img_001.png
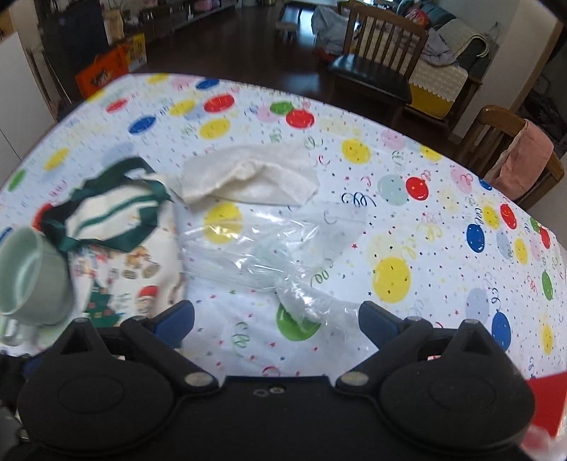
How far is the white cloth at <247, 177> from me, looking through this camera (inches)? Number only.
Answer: 9.6
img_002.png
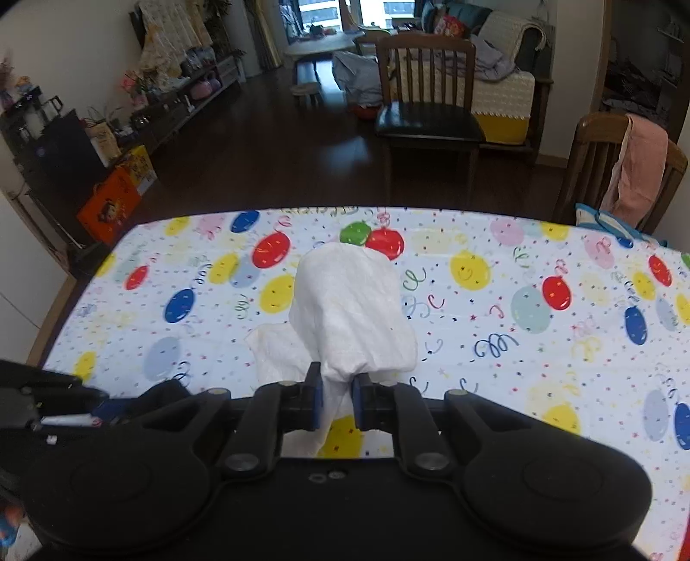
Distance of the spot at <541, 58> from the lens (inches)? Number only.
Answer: 41.7
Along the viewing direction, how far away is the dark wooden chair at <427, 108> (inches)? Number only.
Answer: 48.6
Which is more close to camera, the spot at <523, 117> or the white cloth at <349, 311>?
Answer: white cloth at <349, 311>
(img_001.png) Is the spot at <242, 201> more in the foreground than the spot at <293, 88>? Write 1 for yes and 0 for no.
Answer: 1
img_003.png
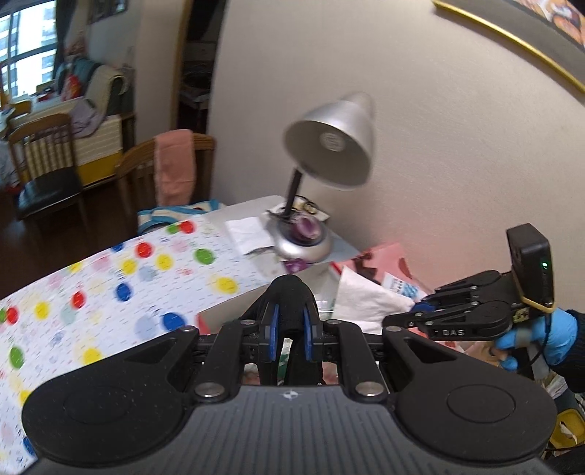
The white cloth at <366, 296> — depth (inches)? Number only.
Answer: 11.0
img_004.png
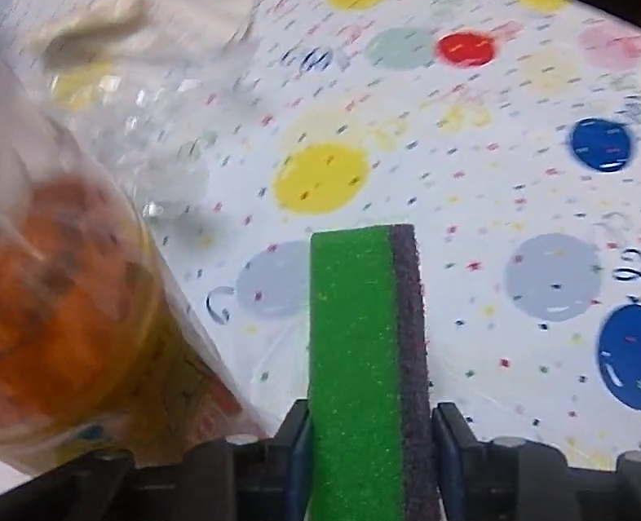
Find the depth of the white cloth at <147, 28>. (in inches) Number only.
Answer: 13.8
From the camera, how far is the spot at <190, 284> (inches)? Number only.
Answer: 10.8
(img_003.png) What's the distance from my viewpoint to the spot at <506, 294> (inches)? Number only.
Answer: 7.6
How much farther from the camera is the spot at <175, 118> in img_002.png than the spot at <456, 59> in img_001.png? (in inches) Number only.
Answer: 51.0
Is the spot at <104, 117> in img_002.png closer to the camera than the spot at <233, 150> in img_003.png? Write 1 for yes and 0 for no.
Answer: 0
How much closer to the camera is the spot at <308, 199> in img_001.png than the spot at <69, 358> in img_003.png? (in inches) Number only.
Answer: 2.1
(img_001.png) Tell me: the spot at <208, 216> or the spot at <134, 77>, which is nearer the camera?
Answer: spot at <208, 216>
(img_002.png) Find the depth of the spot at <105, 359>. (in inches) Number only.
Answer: 11.6
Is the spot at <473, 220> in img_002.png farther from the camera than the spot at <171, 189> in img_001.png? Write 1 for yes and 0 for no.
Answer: 1
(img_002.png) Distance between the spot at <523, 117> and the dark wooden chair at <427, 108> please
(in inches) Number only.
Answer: 21.0
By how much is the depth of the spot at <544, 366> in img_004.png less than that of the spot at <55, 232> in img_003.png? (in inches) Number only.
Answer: 40.4
